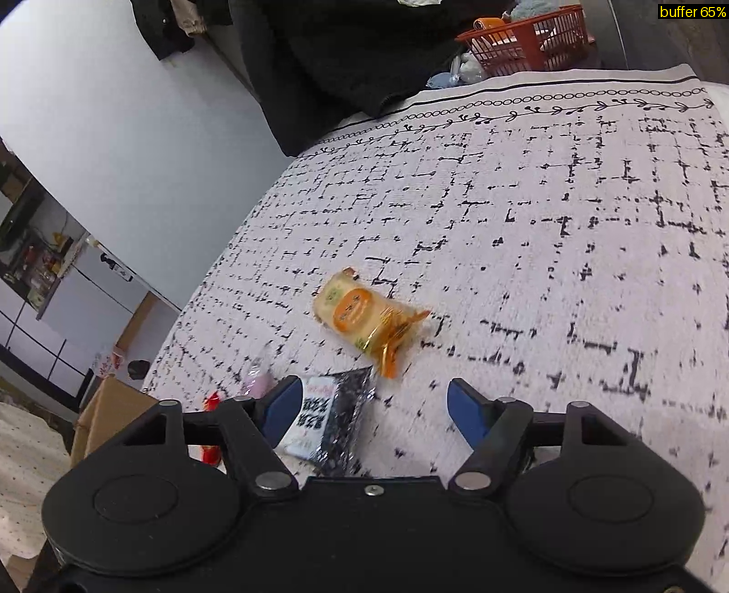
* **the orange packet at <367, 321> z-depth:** 7.8 inches
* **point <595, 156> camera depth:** 7.5 inches
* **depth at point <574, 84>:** 9.7 inches
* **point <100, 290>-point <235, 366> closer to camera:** Point <235, 366>
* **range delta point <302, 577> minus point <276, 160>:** -55.6 inches
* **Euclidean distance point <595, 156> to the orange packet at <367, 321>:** 7.9 inches
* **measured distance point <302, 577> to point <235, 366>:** 11.7 inches
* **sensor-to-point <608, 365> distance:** 4.9 inches
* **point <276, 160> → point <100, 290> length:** 65.7 inches
